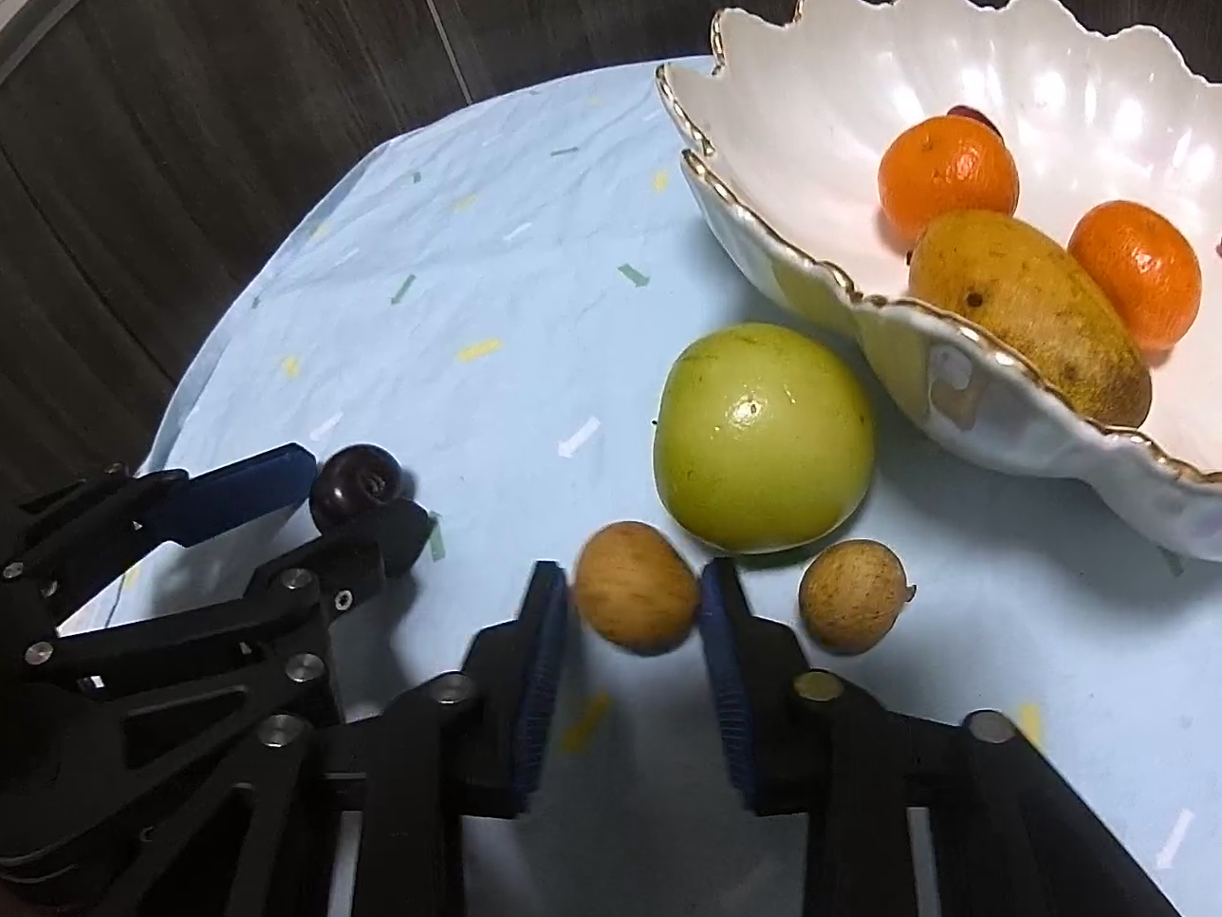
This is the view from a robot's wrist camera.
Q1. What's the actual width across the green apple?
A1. 4.3 centimetres.

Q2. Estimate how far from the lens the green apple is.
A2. 10.2 centimetres.

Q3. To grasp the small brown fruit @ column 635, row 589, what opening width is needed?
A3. 2.8 centimetres.

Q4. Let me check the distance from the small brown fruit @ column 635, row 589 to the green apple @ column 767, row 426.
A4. 3.9 centimetres.

